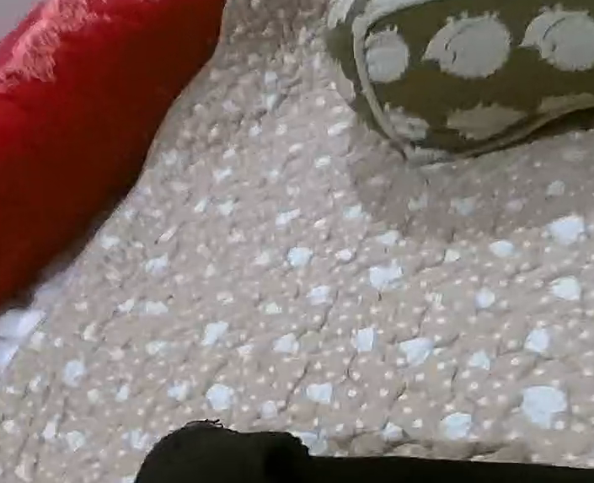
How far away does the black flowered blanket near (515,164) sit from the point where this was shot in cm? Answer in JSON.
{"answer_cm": null}
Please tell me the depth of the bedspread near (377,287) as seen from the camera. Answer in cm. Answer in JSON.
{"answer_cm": 25}
